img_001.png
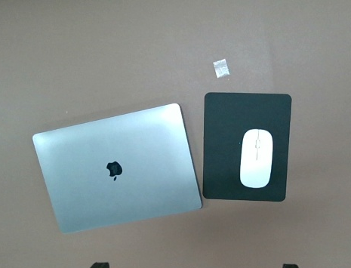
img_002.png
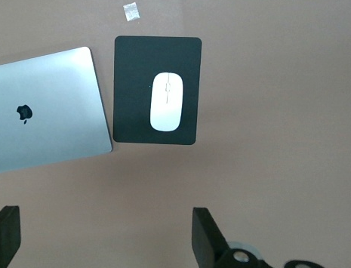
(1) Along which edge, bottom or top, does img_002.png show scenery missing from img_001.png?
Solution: Bottom.
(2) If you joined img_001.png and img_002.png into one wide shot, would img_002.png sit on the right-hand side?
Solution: Yes.
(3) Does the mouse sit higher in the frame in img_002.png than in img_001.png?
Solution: Yes.
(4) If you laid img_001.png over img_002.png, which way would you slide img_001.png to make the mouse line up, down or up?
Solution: Up.
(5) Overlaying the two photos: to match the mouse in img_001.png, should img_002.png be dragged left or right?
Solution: Right.
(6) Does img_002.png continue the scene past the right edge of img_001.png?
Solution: Yes.
